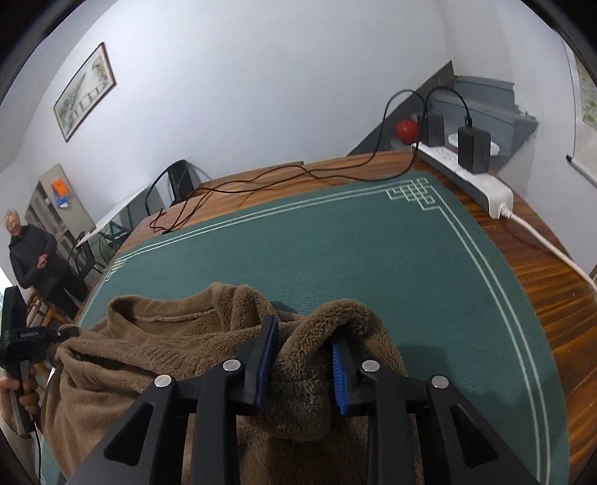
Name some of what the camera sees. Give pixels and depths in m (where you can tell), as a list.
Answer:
- white power strip [474, 179]: 0.252 m
- garment [168, 347]

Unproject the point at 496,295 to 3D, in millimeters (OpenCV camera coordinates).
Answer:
(184, 34, 157)

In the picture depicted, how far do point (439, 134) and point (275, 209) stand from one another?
0.351m

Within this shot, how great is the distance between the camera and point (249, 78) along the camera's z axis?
4.214 feet

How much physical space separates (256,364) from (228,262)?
245 mm

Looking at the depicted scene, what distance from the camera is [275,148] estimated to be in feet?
5.576

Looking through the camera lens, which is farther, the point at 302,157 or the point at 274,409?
the point at 302,157

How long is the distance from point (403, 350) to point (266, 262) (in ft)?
0.622

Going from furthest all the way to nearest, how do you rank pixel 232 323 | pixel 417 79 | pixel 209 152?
pixel 209 152
pixel 417 79
pixel 232 323

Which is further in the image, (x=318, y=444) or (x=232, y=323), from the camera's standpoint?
(x=232, y=323)

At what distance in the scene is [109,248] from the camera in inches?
83.93

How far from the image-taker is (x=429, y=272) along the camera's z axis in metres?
0.203

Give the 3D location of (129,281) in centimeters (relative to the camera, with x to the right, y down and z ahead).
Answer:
(-34.9, 4.4, 36.4)

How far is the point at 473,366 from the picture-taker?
0.412ft

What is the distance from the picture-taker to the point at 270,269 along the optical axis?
0.889ft

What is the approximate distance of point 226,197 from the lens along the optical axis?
503mm

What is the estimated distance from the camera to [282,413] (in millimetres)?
82

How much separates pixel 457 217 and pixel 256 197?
36.4cm
